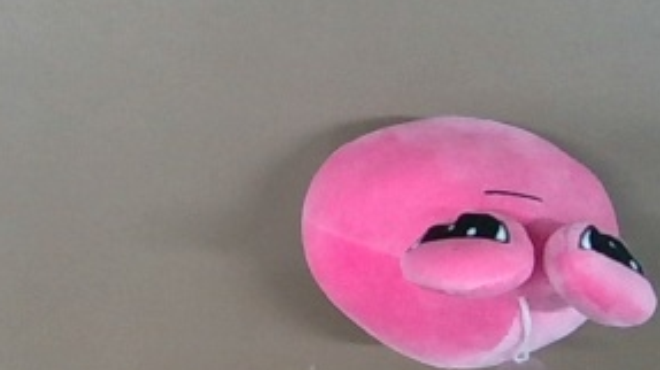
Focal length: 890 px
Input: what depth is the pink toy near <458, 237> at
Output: Estimated at 44.9 cm.
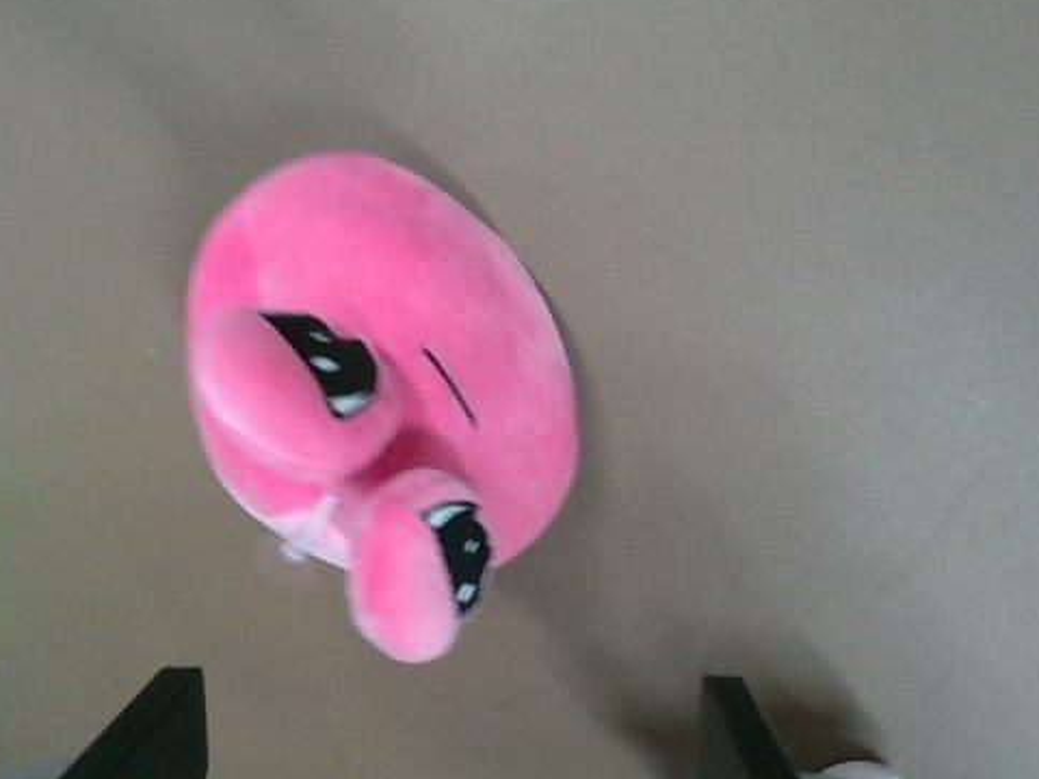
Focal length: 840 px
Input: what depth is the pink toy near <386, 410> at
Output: Estimated at 26.0 cm.
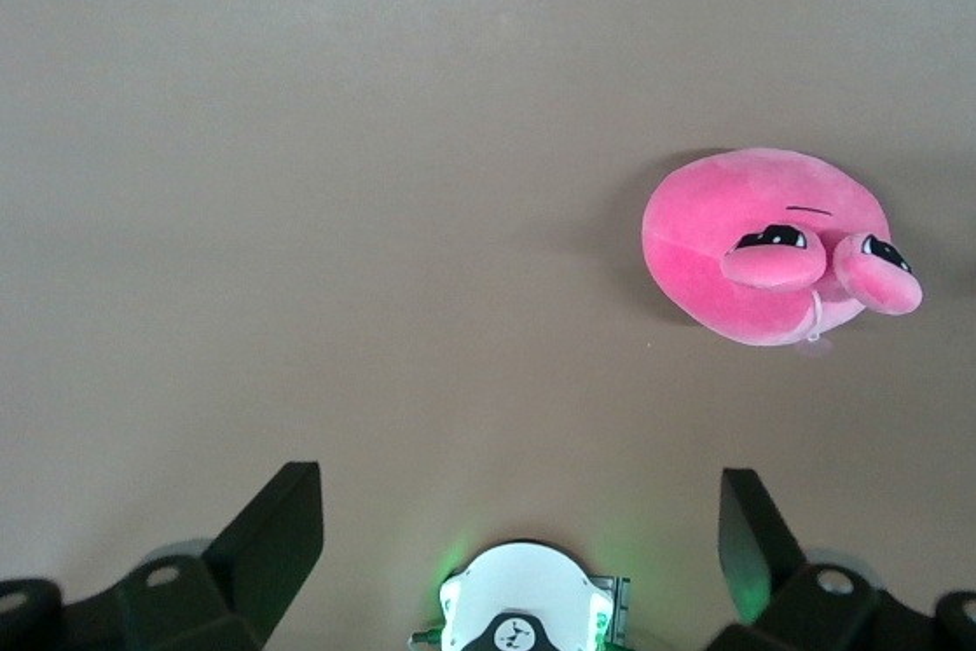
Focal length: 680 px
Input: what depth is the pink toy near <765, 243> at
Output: Estimated at 43.2 cm.
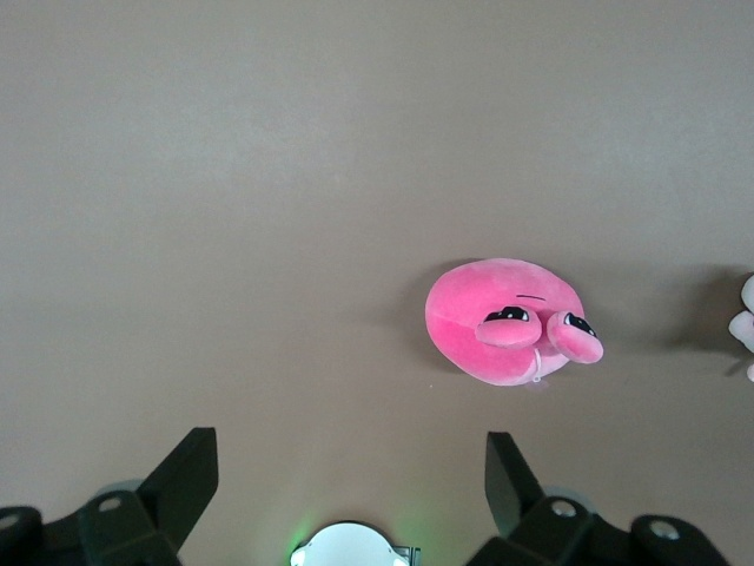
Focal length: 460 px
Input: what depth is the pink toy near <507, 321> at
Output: Estimated at 45.2 cm.
